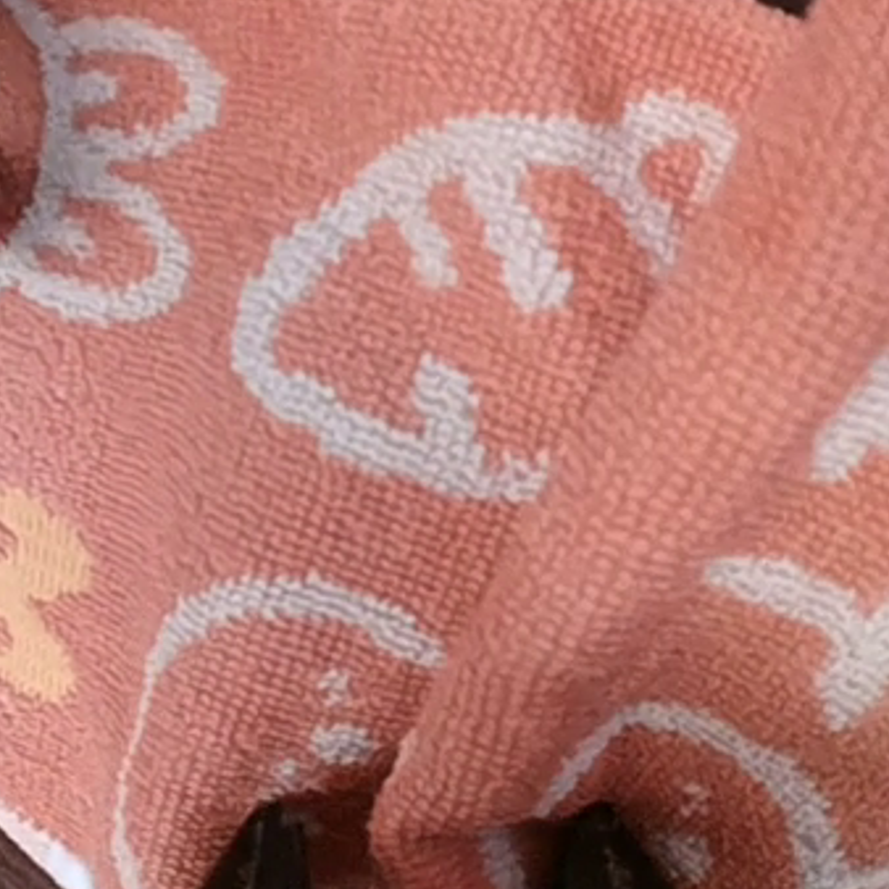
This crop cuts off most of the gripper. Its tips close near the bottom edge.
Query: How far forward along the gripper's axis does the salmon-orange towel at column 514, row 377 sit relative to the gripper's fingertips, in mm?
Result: 12
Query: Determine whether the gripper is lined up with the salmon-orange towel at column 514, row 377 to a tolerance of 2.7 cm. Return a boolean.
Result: False
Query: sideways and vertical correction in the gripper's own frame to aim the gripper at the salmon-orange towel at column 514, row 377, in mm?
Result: right: 7 and up: 53
